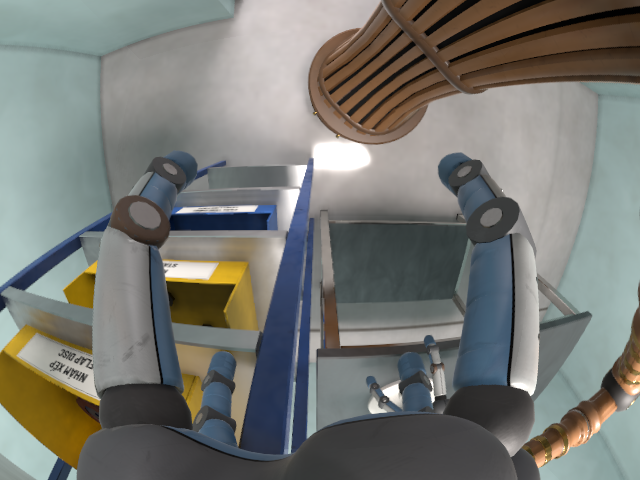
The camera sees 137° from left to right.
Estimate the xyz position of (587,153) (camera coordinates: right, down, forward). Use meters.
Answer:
(2.316, -0.749, 1.385)

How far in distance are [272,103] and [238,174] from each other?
488 mm

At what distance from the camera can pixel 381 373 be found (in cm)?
59.2

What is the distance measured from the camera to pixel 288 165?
1.217 m

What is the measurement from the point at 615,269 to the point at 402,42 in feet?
7.978

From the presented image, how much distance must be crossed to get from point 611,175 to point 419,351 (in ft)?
7.979

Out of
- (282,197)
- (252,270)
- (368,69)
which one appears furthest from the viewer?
(368,69)

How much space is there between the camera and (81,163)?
3.938ft

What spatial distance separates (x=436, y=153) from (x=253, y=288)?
56.57 inches

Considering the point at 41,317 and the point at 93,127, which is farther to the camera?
the point at 93,127

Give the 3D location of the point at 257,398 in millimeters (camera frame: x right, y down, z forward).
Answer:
(-45, 115, 167)

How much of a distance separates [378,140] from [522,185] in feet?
4.121

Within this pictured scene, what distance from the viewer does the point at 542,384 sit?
28.28 inches

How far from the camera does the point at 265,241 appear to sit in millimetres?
444

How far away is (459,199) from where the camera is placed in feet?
0.343

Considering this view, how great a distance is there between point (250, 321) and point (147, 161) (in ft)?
5.177

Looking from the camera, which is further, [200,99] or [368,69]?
[200,99]

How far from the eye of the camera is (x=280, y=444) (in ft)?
0.439

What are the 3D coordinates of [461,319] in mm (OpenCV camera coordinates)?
(1225, 688, 2018)

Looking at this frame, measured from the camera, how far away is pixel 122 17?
746mm

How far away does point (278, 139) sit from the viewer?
1445 millimetres

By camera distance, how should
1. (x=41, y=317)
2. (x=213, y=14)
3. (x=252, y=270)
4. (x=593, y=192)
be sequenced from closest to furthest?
(x=41, y=317), (x=252, y=270), (x=213, y=14), (x=593, y=192)

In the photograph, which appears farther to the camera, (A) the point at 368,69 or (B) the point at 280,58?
(B) the point at 280,58
